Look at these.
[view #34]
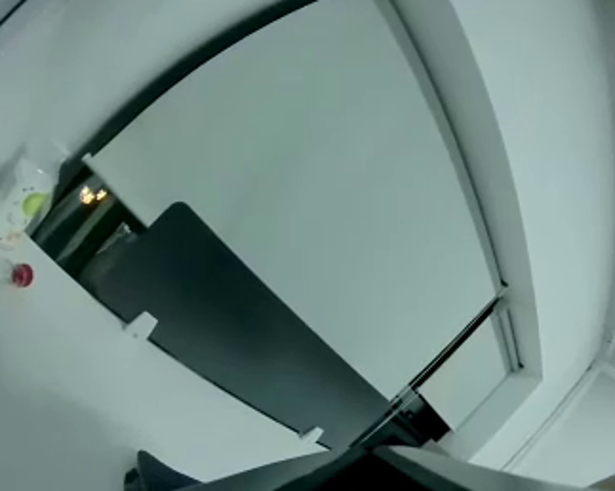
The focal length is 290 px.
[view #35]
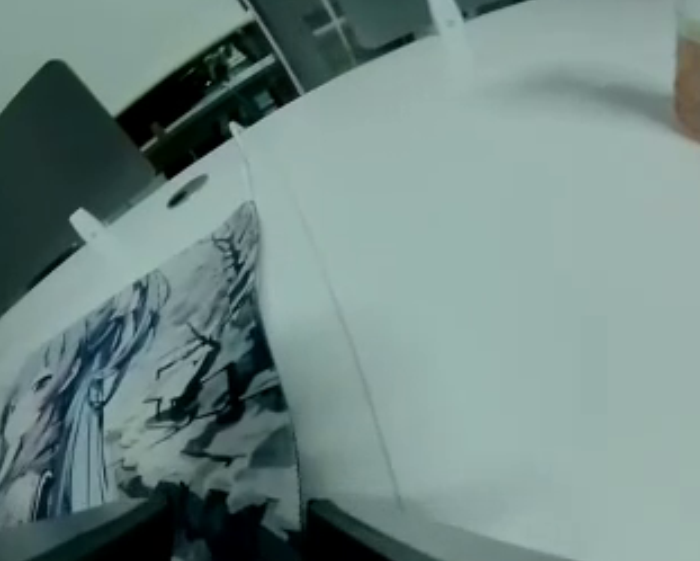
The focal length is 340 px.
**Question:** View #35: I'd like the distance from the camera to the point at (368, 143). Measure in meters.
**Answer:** Close to 0.277 meters.

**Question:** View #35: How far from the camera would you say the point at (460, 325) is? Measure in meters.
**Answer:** Maybe 0.134 meters.

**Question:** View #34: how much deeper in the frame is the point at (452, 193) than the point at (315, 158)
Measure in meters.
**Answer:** The point at (452, 193) is farther by 0.142 meters.

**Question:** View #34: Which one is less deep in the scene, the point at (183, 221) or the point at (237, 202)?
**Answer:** The point at (183, 221), I think.

